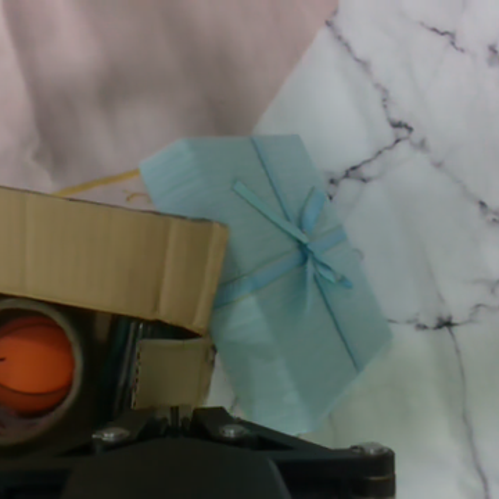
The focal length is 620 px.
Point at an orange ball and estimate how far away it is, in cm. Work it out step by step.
Pixel: (28, 366)
Edges: (17, 319), (38, 413)
Apparent span = sqrt((38 - 17)**2 + (413 - 319)**2) = 96 px
Physical span ~ 6.0 cm
Distance from the camera = focal length * physical span / apparent span = 620 * 6.0 / 96 = 38.8 cm
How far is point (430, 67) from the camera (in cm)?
44.4
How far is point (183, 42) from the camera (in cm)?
44.9
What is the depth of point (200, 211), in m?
0.30
